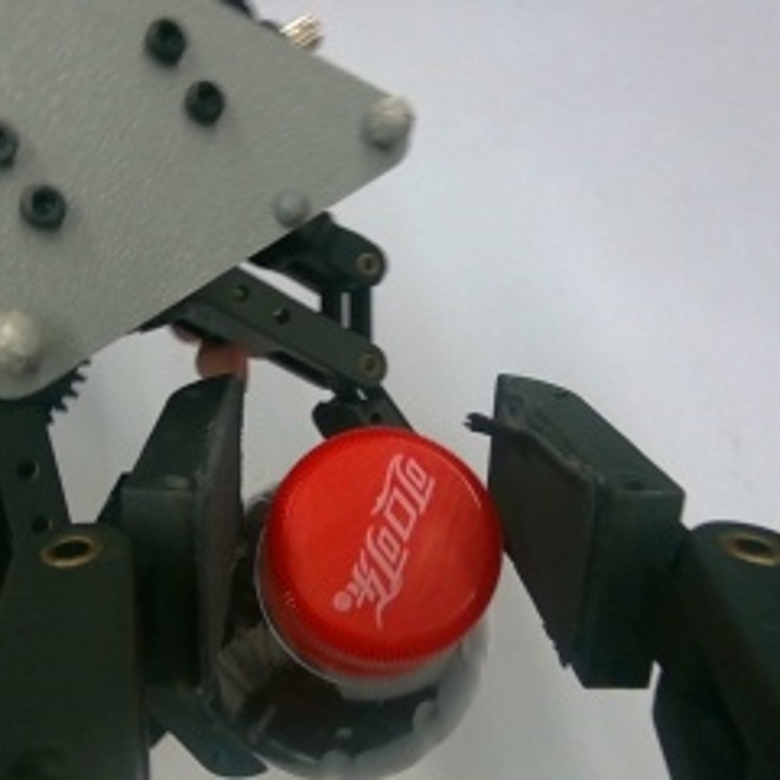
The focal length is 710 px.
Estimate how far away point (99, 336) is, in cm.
6.6
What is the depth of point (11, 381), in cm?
6.3
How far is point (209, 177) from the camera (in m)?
0.069
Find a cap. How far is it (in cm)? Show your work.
Position in the image: (381, 550)
Edge pixels: (293, 654), (456, 460)
Size in the image = sqrt((456 - 293)^2 + (654 - 460)^2) = 253 px
True size ≈ 3.8 cm
Depth = focal length * true size / size in the image = 710 * 3.8 / 253 = 10.7 cm
